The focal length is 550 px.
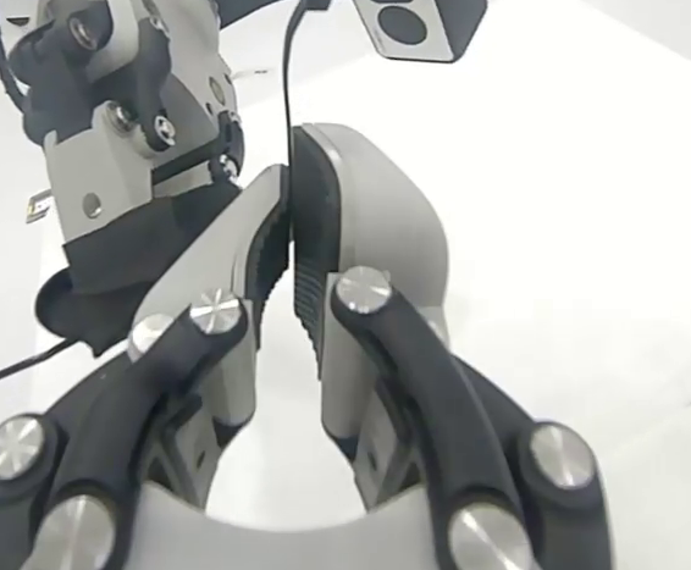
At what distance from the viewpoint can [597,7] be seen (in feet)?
5.042

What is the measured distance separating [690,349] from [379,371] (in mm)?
326

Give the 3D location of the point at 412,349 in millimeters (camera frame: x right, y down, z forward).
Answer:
(9, 8, 84)

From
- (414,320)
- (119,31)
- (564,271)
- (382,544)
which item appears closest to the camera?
(382,544)

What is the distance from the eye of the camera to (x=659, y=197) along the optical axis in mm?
404

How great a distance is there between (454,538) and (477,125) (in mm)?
463

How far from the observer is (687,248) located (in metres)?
0.380

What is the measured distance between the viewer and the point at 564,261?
396 millimetres

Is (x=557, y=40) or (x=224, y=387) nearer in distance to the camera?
(x=224, y=387)

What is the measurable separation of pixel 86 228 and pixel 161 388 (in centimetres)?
6.6

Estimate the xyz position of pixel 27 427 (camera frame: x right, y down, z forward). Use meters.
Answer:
(-0.042, 0.018, 0.072)

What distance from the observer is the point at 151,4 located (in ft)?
0.443

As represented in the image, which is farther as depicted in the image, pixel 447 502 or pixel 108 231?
pixel 108 231

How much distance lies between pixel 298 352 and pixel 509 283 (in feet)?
0.503

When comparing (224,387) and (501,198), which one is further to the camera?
(501,198)

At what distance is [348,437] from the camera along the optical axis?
0.098 metres

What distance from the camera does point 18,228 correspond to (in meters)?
1.599

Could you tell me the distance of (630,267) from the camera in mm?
383

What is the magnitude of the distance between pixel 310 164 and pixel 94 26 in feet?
0.218

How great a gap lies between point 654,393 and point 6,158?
2.124 m

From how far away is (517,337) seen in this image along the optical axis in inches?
14.79

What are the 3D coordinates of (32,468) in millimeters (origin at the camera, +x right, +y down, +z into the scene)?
(-39, 21, 69)

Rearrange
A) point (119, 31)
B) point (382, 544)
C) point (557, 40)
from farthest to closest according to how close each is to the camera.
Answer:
point (557, 40) → point (119, 31) → point (382, 544)
